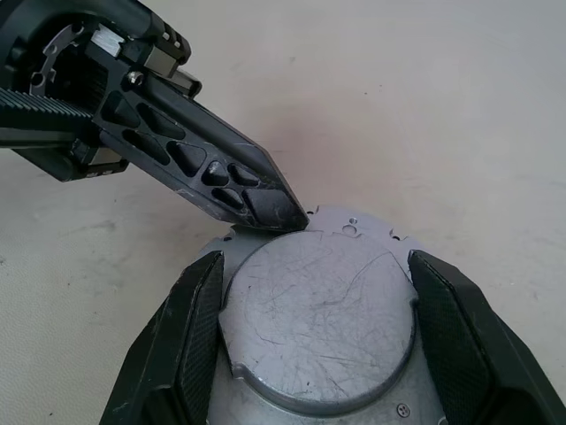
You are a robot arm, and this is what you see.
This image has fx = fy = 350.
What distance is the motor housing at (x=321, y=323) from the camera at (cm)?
9.0
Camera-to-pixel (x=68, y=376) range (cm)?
12.4
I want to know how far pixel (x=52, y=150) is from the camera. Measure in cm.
10.6
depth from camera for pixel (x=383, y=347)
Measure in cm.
8.6
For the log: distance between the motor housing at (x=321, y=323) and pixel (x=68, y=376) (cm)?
9.8
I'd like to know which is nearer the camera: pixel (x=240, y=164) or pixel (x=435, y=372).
pixel (x=435, y=372)
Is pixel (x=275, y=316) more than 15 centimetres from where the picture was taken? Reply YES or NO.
NO
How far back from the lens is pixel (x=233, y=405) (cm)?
8.1
